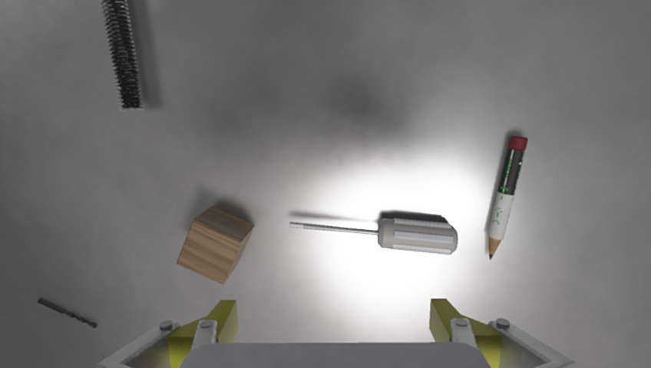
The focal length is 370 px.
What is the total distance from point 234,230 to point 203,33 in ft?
0.451

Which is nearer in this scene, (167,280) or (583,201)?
(583,201)

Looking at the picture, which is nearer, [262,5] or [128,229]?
[262,5]

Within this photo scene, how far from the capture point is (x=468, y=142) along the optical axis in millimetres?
255

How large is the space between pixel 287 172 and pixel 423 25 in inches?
5.34

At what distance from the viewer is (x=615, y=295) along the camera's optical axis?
0.891 feet

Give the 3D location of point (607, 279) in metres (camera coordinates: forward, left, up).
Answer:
(0.269, -0.206, -0.070)

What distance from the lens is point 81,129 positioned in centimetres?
27.4

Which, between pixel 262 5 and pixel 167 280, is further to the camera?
pixel 167 280

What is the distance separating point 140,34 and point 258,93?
0.299 feet

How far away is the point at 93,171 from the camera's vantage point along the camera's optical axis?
281mm

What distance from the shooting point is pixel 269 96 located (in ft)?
0.848

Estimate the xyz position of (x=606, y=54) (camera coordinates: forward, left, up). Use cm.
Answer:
(23.7, -18.1, 8.4)

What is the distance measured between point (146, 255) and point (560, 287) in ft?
1.045

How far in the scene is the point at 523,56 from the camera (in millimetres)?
241

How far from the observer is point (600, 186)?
10.04 inches

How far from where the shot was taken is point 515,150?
9.61 inches
